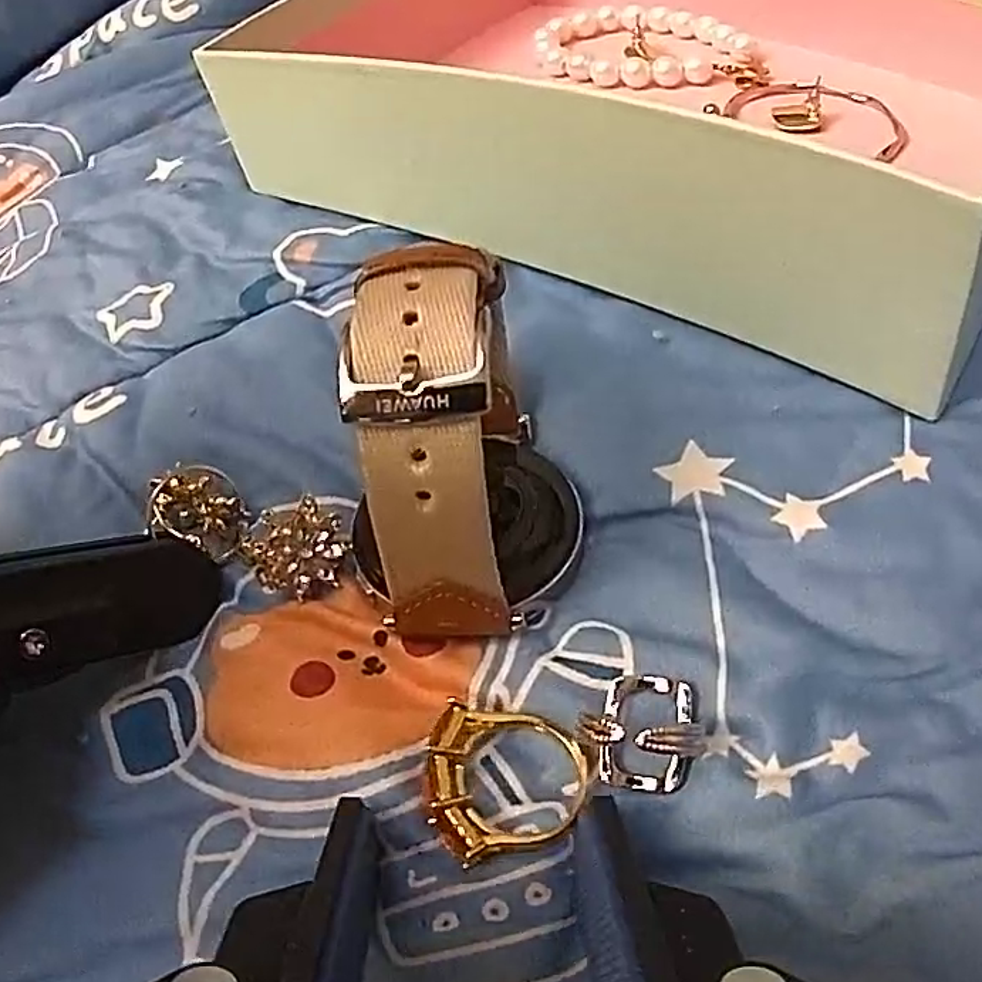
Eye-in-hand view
<question>If a banner gradually covered the image from the bottom up, which of the small charm at (296, 547) or the beige-strap watch at (421, 355) would be hidden first?</question>
<answer>The small charm.</answer>
<question>If your eyes travel down the frame, which of the beige-strap watch at (421, 355) or the small charm at (296, 547) is the final one they meet?</question>
<answer>The small charm.</answer>
